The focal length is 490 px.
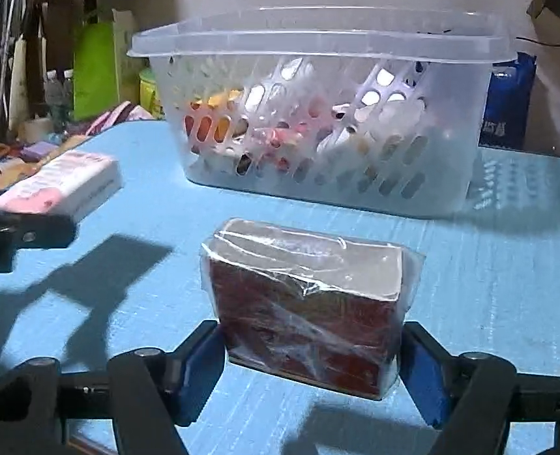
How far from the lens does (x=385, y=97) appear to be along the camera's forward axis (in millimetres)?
289

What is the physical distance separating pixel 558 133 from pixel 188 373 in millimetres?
1085

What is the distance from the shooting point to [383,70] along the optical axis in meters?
0.276

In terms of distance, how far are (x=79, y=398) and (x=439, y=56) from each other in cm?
24.6

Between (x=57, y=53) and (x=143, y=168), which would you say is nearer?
(x=143, y=168)

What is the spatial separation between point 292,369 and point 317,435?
0.260 feet

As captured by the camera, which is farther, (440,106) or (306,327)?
(440,106)

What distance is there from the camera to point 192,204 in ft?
1.228

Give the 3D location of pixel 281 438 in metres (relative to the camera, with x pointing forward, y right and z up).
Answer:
(0.188, 0.000, -0.087)

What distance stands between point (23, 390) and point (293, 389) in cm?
14.9

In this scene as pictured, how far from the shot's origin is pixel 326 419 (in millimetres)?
194

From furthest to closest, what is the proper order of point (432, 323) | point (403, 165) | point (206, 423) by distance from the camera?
point (403, 165) > point (432, 323) > point (206, 423)

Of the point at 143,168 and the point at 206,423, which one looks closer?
the point at 206,423

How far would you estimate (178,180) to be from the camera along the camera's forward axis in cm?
41.6

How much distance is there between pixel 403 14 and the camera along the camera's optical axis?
410 mm

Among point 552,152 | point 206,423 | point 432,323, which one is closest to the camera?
point 206,423

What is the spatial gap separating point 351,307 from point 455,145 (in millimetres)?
221

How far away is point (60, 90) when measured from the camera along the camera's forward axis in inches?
54.78

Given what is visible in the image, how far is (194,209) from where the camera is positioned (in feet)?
1.208

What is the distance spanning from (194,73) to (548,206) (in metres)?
0.285

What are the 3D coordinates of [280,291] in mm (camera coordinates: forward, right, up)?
(116, 0, -15)

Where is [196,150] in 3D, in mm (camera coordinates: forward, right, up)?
(387, -68, 62)

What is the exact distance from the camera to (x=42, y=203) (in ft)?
0.782
